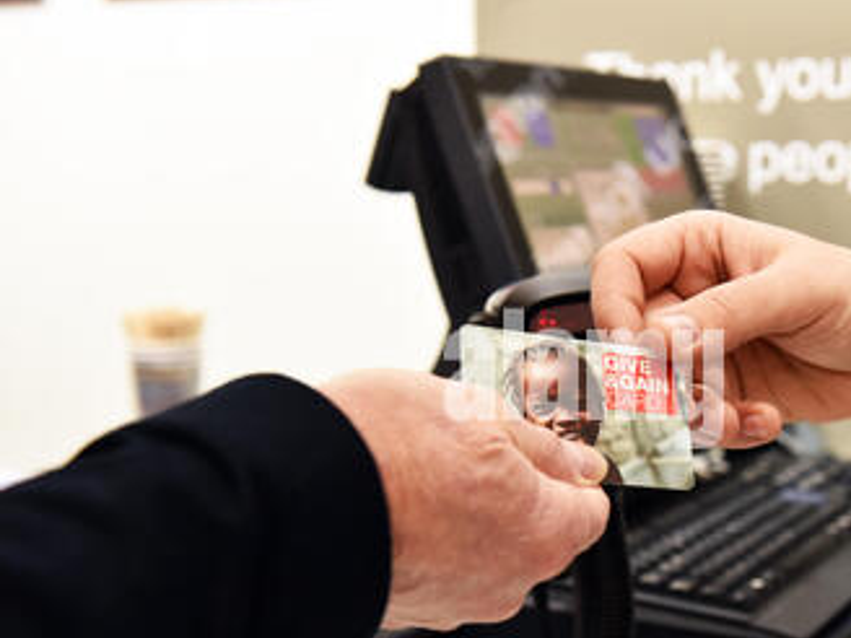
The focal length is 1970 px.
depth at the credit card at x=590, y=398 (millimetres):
735
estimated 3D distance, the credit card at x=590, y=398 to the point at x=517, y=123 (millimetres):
345
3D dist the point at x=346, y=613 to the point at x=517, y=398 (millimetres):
109
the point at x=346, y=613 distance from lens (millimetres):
677
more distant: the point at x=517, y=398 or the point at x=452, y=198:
point at x=452, y=198
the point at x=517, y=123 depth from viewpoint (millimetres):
1044
